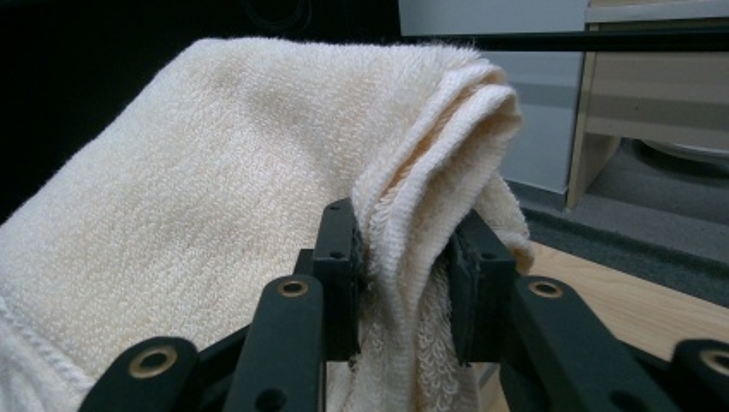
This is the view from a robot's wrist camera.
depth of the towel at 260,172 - 106 millimetres
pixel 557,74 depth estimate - 1209 millimetres
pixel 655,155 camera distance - 1609 millimetres
